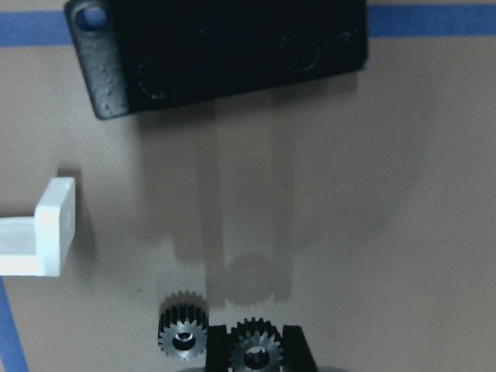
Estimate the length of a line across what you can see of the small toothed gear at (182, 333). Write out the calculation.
True span ~ 2.2 cm
Opposite edges: (182, 304), (182, 360)
Span in pixels = 360 - 304 = 56 px
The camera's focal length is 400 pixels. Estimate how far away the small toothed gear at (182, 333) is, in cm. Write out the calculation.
Depth = focal length * true span / span in pixels = 400 * 2.2 / 56 = 15.7 cm
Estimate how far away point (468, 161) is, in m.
0.156
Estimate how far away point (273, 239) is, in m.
0.161
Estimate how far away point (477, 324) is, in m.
0.191
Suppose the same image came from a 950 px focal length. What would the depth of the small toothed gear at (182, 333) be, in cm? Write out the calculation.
Depth = focal length * true span / span in pixels = 950 * 2.2 / 56 = 37.3 cm
